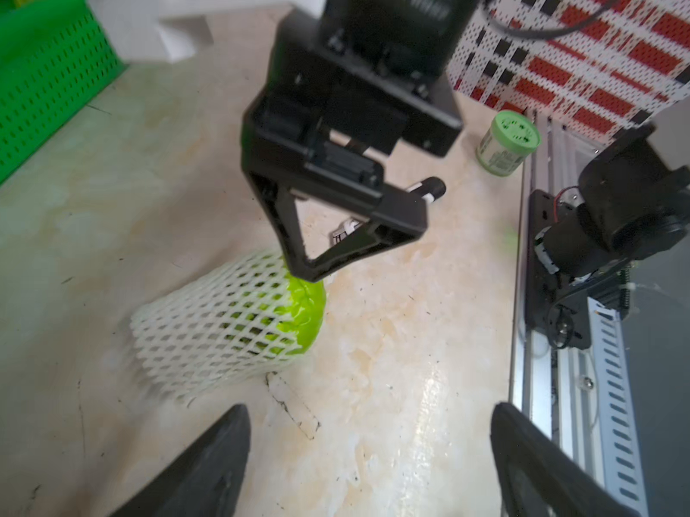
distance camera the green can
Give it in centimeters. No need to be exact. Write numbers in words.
thirty-seven centimetres

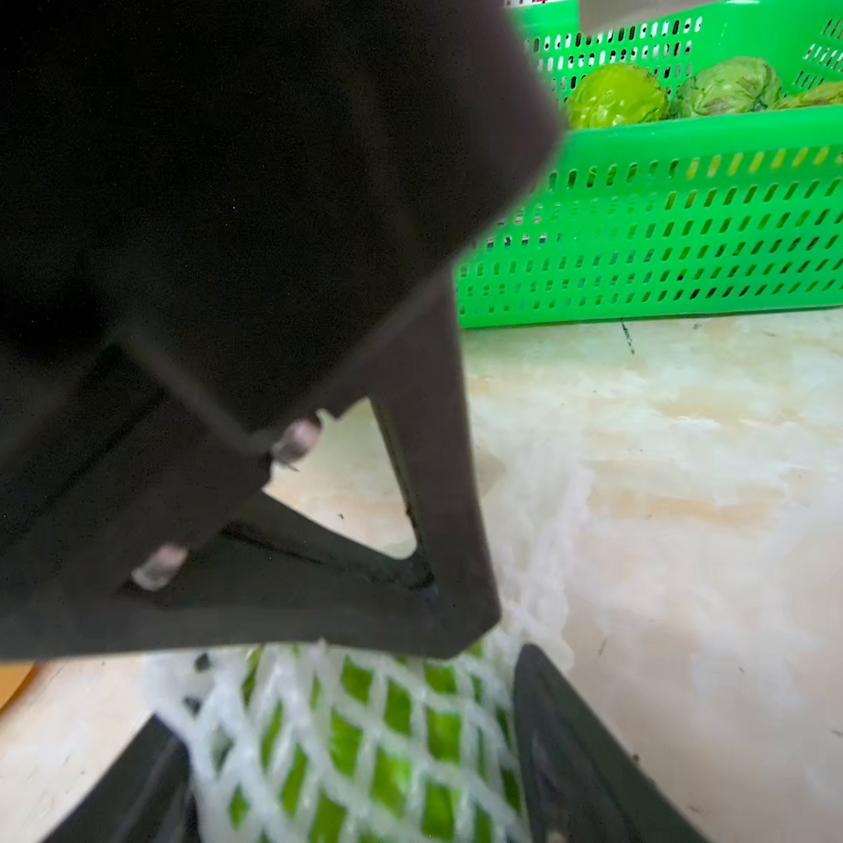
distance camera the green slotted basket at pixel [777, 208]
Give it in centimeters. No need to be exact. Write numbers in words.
nineteen centimetres

